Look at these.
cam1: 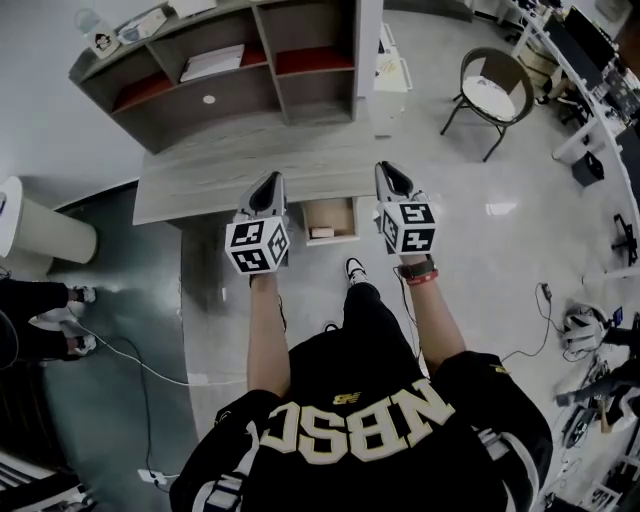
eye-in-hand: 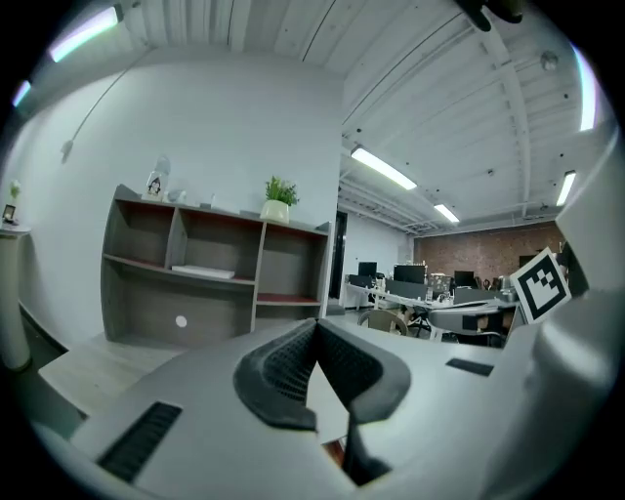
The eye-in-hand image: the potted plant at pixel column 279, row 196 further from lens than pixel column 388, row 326 No
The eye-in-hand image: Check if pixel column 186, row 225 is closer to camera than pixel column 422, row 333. Yes
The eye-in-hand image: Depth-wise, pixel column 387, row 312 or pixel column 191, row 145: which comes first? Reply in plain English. Looking at pixel column 387, row 312 and pixel column 191, row 145, the camera sits closer to pixel column 191, row 145.
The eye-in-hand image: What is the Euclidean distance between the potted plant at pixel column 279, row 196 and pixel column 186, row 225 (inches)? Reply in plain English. The actual distance between the potted plant at pixel column 279, row 196 and pixel column 186, row 225 is close to 14.5 in.
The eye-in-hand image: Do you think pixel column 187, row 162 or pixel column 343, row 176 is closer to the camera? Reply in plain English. For pixel column 187, row 162 versus pixel column 343, row 176, closer to the camera is pixel column 187, row 162.
